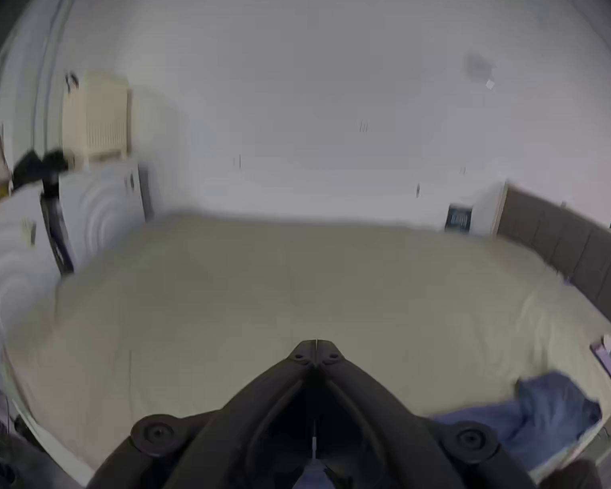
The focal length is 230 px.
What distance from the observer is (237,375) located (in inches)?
13.38

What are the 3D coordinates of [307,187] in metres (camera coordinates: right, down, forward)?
(0.009, -0.295, 1.142)

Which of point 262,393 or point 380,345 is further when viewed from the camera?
point 380,345

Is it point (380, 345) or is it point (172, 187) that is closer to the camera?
point (380, 345)

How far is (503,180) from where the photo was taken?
39.39 inches

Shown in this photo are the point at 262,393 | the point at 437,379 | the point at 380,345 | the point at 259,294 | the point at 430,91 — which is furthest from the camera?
the point at 430,91

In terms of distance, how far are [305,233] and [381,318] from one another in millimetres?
576

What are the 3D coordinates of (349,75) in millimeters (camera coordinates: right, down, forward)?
(204, -833, 899)

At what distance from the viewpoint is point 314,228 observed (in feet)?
3.477

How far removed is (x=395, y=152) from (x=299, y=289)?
0.877 m

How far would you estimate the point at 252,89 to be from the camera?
96.1cm

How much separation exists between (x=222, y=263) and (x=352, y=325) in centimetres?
44.7

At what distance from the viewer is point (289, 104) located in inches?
38.76

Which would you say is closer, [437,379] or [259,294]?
[437,379]

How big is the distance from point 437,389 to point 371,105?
1151 millimetres

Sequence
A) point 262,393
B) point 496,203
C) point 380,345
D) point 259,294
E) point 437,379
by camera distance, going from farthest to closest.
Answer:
1. point 496,203
2. point 259,294
3. point 380,345
4. point 437,379
5. point 262,393

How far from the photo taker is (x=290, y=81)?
93.4 cm

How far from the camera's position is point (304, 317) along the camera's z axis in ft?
1.592

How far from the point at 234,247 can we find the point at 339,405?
787mm

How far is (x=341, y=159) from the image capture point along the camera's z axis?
1077 mm

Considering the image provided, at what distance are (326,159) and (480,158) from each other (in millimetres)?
897

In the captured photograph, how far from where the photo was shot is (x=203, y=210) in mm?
1232

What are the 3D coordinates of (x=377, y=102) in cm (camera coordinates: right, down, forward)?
(34.7, -70.4, 94.3)
